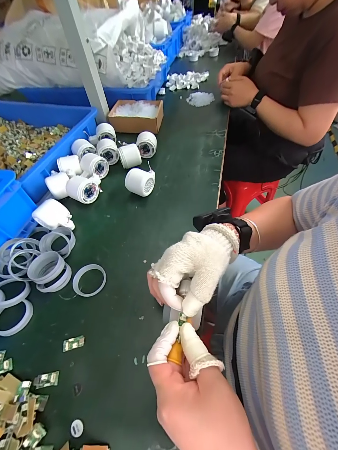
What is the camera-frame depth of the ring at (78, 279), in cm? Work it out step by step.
Edges: (72, 280), (106, 280)
True size across the line of sight ≈ 6.3 cm
Size in the image = 106 - 72 = 34 px
Focal length ≈ 190 px
Depth = focal length × true size / size in the image = 190 × 6.3 / 34 = 35.2 cm
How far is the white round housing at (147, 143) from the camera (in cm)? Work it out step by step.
Edges: (146, 131), (146, 158)
True size across the line of sight ≈ 8.1 cm
Size in the image = 158 - 131 = 27 px
Depth = focal length × true size / size in the image = 190 × 8.1 / 27 = 57.0 cm
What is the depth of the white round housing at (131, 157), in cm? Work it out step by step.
Edges: (127, 144), (133, 167)
True size across the line of sight ≈ 6.7 cm
Size in the image = √((133 - 127)² + (167 - 144)²) = 24 px
Depth = focal length × true size / size in the image = 190 × 6.7 / 24 = 53.0 cm
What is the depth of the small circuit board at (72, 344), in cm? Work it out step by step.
Edges: (62, 347), (84, 340)
True size across the line of sight ≈ 3.6 cm
Size in the image = √((84 - 62)² + (347 - 340)²) = 23 px
Depth = focal length × true size / size in the image = 190 × 3.6 / 23 = 29.7 cm
